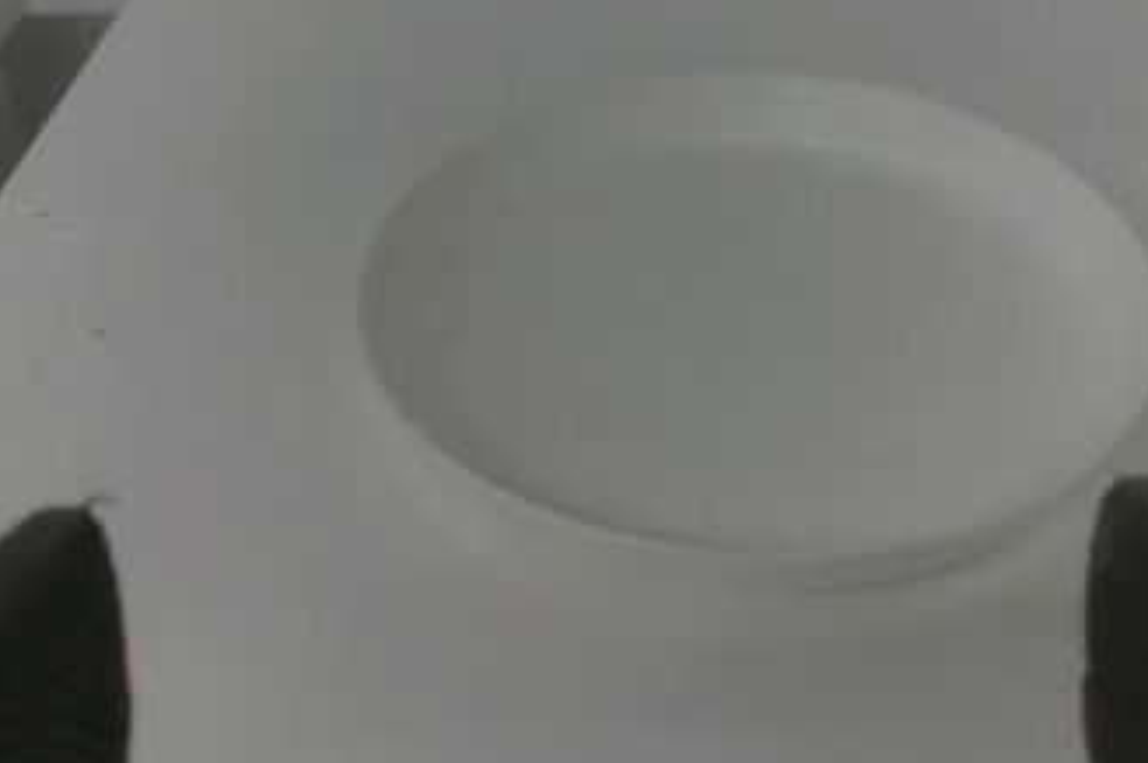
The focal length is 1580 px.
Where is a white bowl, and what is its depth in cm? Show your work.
Position in the image: (764, 330)
Opposite edges: (395, 208), (1134, 423)
Size in pixels = sqrt((1134 - 395)^2 + (423 - 208)^2) = 770 px
Real size: about 18.5 cm
Depth = focal length * real size / size in pixels = 1580 * 18.5 / 770 = 38.0 cm
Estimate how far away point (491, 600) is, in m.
0.316
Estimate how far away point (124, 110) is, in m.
0.490
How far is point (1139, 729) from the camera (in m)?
0.110
